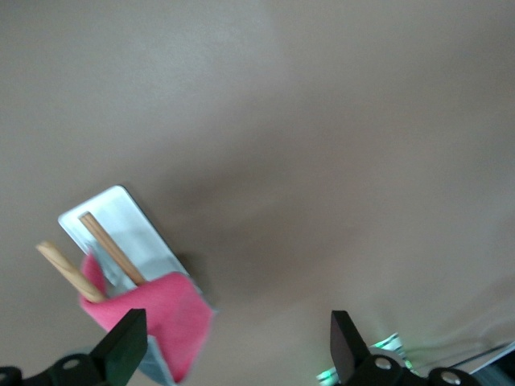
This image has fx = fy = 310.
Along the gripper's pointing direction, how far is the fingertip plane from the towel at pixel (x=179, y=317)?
25.9 cm
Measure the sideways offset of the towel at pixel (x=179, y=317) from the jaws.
left 10.2 cm
